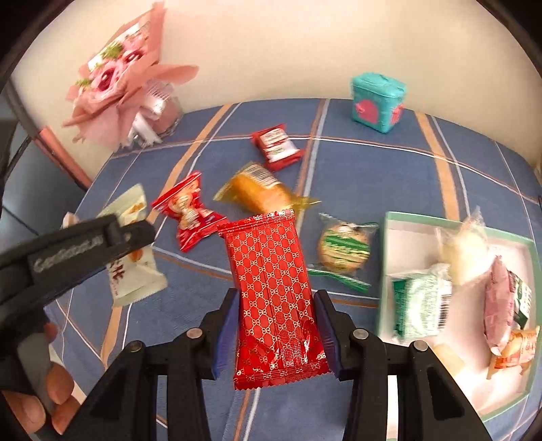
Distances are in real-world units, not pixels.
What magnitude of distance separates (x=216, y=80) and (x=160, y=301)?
50.7 cm

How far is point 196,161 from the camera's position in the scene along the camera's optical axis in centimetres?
33.2

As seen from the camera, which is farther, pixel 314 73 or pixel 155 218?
pixel 314 73

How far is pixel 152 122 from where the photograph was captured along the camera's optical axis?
36.1cm

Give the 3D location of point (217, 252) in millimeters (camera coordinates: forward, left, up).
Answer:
(245, 69, -16)

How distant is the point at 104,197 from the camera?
1.243 ft

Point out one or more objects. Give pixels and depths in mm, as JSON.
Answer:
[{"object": "box", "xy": [390, 217], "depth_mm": 195}, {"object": "red wafer pack", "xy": [274, 299], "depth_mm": 113}]

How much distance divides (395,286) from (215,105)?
57.0 cm

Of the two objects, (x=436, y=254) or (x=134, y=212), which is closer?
(x=134, y=212)

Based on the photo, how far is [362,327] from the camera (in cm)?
17.6

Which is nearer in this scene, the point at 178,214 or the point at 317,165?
the point at 178,214

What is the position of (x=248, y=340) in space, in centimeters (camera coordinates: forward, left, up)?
(10.5, 1.4, -5.6)

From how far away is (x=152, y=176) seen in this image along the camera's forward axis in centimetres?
35.1

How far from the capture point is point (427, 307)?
13.9 centimetres

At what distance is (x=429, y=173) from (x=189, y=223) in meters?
0.335

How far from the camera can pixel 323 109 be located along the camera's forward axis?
33.7cm

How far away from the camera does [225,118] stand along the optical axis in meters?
0.389

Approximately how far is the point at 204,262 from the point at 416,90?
52.4cm
